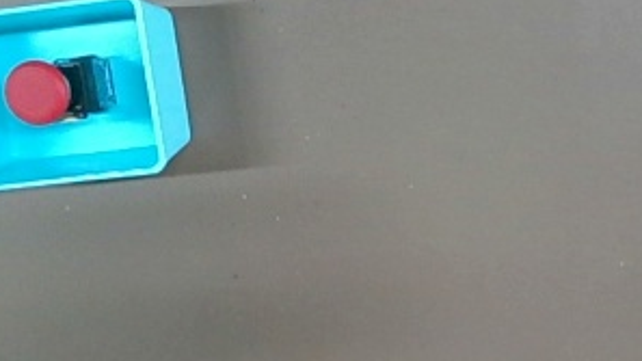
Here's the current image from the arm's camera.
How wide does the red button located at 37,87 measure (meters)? Approx. 0.039m
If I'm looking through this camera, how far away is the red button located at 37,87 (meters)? Approx. 0.496m
